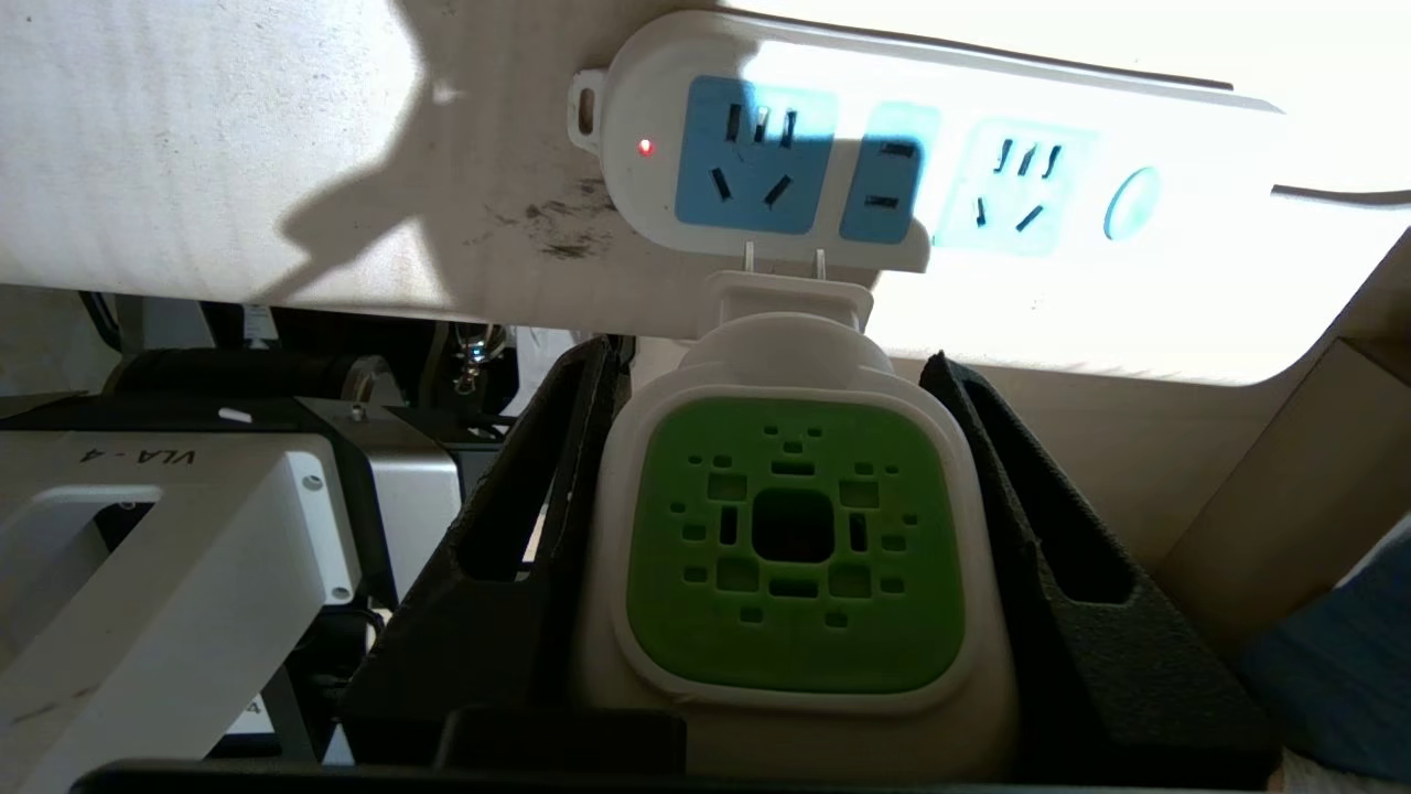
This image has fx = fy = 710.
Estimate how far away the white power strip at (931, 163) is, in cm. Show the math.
True span ~ 17.9 cm
Endpoints: (569, 113), (1261, 210)
Span in the image = sqrt((1261 - 569)**2 + (210 - 113)**2) = 699 px
Depth = focal length * true span / span in the image = 710 * 17.9 / 699 = 18.2 cm
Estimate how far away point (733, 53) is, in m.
0.152
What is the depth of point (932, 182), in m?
0.172
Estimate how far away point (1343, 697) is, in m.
1.021
